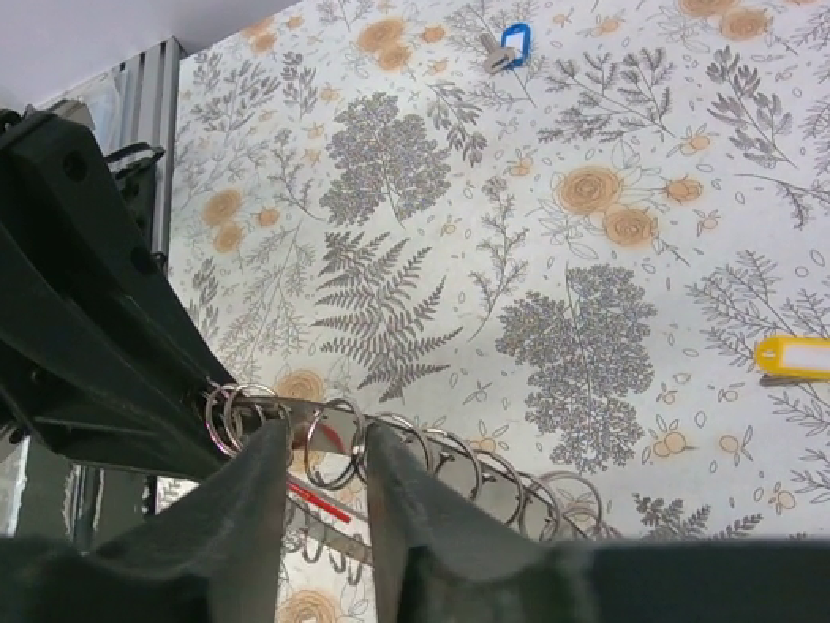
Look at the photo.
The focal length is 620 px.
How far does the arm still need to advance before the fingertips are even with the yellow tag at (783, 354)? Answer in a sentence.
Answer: The forward offset of the yellow tag at (783, 354) from the gripper's fingertips along the tool axis is 0.121 m.
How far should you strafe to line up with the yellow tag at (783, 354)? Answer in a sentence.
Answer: The left-right offset of the yellow tag at (783, 354) with respect to the end effector is 0.232 m to the right.
